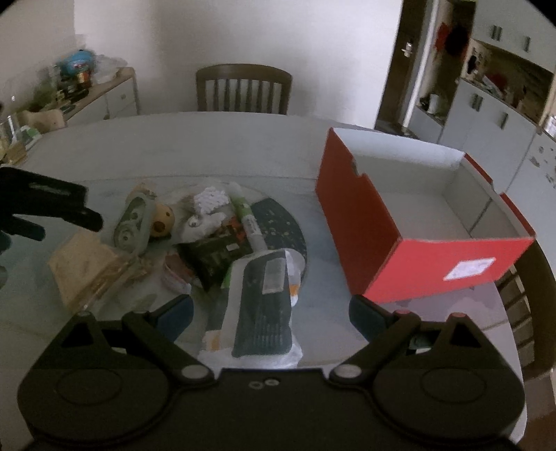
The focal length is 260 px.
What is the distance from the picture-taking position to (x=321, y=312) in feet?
0.854

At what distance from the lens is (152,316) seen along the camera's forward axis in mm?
94

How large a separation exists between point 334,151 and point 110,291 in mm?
318

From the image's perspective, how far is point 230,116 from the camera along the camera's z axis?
58.8 centimetres

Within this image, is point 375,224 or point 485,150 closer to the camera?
point 375,224

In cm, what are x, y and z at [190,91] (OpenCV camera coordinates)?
(-41.1, -73.0, 110.0)

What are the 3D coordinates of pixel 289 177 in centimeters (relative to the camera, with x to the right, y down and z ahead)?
(2.8, -9.9, 42.3)

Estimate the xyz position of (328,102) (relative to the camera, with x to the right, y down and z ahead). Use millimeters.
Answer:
(283, -695, 1188)

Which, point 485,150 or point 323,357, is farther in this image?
point 485,150

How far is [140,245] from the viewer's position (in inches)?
10.50

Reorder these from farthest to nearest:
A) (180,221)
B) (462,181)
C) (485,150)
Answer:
(485,150) > (462,181) > (180,221)

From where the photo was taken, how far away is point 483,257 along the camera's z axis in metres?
0.230

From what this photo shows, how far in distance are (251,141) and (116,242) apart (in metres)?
0.339

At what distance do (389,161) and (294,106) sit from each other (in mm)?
997

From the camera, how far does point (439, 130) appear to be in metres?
2.076

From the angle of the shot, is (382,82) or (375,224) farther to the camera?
(382,82)

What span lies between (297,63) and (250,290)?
1.199 meters

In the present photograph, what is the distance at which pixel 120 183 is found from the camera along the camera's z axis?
0.383 m

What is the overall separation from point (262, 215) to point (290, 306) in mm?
180

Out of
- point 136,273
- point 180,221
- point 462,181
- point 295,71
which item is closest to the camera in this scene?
point 136,273

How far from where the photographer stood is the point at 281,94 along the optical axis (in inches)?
42.09

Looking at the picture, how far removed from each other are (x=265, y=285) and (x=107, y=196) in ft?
1.046

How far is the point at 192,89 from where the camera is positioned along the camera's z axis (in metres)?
1.097
